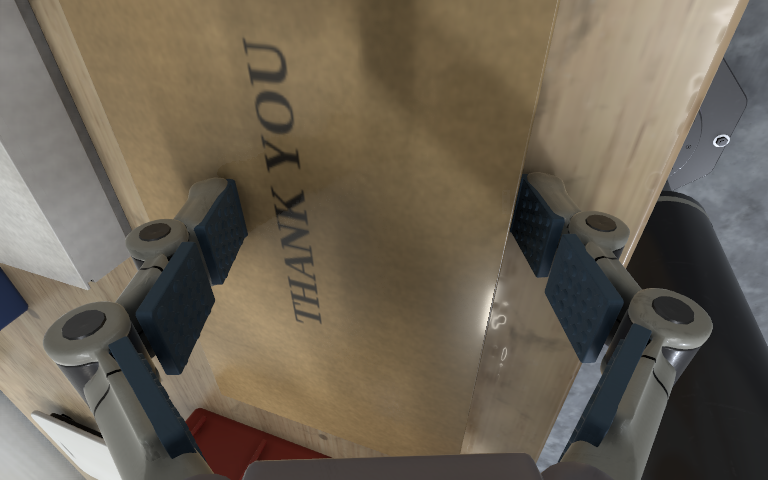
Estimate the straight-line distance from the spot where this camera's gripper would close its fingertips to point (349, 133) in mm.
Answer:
35

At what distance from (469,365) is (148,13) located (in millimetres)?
145

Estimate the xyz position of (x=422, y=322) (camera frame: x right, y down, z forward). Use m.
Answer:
(0.013, 0.028, 0.144)

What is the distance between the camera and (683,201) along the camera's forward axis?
518mm

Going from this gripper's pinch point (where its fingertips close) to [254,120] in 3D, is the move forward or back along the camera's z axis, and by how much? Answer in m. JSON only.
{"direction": "back", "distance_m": 0.021}

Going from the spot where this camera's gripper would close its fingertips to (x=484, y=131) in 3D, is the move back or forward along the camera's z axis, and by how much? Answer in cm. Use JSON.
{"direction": "back", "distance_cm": 4.1}

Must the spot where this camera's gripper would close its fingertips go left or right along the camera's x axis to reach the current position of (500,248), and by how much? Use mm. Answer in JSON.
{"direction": "right", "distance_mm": 34}

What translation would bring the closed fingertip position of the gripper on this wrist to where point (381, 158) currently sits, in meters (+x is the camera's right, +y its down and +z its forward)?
(0.001, -0.013, -0.028)

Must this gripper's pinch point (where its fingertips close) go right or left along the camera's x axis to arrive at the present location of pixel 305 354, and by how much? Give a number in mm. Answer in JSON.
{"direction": "left", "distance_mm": 32}

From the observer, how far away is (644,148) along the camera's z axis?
0.408 feet

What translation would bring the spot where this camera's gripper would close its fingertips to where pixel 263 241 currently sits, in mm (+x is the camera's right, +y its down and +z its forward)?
(-41, 10, 8)

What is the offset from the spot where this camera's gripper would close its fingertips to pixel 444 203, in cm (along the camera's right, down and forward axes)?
(1.8, -0.1, -2.6)

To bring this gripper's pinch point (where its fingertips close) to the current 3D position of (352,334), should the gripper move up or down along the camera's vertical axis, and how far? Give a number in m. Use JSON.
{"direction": "down", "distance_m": 0.046}

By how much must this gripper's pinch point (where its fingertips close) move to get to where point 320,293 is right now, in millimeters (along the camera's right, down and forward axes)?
(-22, 29, 14)

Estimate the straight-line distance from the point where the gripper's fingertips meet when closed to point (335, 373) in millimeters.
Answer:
82

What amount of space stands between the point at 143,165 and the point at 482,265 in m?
0.121

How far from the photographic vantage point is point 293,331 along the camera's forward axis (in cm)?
17.4

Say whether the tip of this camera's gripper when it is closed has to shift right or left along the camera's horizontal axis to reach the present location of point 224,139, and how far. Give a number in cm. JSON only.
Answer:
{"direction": "left", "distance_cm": 4.7}

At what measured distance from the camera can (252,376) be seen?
0.691 feet

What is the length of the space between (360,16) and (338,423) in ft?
0.600
